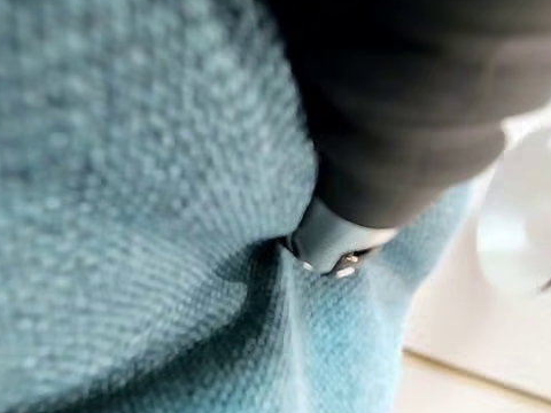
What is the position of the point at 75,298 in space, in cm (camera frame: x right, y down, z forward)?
(-3.5, 1.6, 5.9)

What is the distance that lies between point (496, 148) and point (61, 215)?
0.08 m

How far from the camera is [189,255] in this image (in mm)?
70

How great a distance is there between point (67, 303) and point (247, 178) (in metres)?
0.04

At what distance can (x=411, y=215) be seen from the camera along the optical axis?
7.9 cm

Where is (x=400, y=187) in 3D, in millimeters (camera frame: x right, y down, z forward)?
(25, -4, 72)

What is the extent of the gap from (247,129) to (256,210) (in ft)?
0.06

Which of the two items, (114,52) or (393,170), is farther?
(393,170)

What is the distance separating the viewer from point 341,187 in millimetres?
75

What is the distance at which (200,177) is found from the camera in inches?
2.46

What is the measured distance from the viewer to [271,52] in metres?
0.06

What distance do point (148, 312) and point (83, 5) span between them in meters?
0.05

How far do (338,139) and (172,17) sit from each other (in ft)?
0.12

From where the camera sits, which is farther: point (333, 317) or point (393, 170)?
point (333, 317)

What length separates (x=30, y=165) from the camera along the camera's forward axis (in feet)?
0.16

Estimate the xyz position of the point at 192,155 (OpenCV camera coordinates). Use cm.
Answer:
(-1.5, -0.9, 6.0)

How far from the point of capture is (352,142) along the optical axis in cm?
6.7

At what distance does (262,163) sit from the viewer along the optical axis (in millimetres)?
67

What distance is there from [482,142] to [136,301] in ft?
0.24

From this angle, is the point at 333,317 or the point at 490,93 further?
the point at 333,317

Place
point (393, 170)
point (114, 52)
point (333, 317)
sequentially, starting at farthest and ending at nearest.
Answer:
point (333, 317)
point (393, 170)
point (114, 52)

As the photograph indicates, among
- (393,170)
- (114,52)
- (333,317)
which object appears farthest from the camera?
(333,317)

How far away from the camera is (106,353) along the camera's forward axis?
0.06 metres
